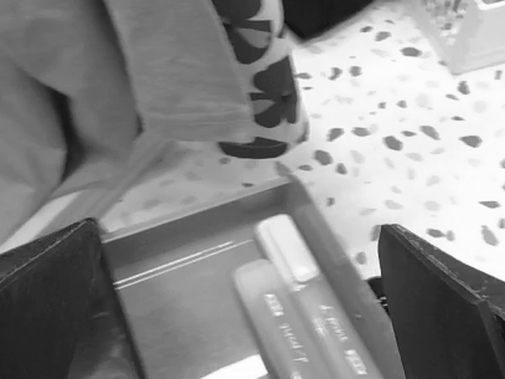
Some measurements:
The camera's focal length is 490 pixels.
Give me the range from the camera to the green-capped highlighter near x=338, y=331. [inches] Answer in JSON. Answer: {"answer_in": 10}
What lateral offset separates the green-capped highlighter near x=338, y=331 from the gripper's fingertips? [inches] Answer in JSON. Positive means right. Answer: {"right_in": 2}
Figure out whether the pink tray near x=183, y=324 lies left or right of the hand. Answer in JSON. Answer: {"answer": "left"}
